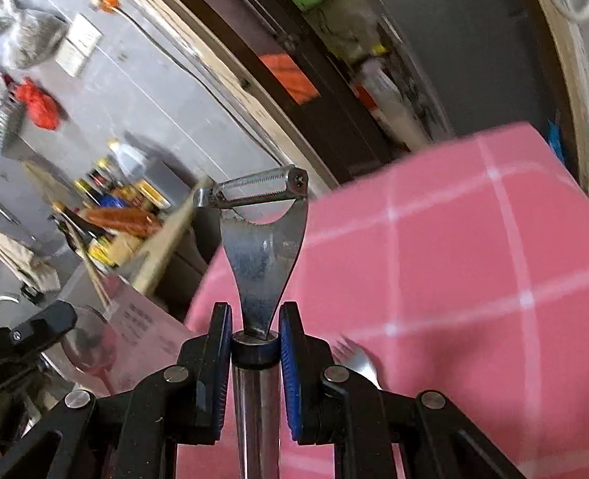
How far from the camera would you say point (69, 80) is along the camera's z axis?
2.067 feet

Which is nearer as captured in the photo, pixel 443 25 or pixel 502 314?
pixel 502 314

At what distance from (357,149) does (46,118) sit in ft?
4.346

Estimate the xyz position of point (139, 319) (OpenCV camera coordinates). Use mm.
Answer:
(-142, 76, 270)

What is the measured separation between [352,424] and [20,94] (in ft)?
3.473

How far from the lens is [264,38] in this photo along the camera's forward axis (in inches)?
48.31

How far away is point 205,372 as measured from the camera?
77 mm

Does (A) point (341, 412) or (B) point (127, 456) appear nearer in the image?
(B) point (127, 456)

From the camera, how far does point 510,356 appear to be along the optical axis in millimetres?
152

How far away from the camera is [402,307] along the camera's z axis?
0.753 feet

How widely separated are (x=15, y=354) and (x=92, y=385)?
124mm

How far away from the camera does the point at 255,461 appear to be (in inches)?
3.85

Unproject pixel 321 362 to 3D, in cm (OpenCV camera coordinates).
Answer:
(0.8, 3.3, 8.3)

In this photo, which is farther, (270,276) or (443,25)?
(443,25)

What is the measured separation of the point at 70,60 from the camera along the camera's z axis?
22.63 inches

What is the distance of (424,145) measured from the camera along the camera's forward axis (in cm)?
153.4

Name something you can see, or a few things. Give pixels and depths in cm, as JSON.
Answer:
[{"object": "pink-clothed desk", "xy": [484, 297], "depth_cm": 18.9}, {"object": "metal peeler", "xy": [258, 276], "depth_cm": 11.1}]

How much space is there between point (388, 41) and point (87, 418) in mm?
1646
